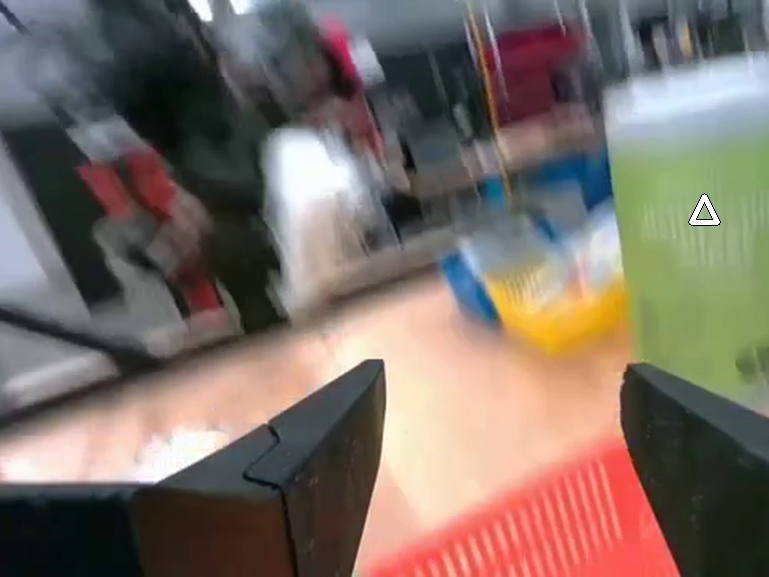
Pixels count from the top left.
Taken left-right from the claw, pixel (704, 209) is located 138 mm right.
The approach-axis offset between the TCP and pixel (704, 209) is 200 mm.
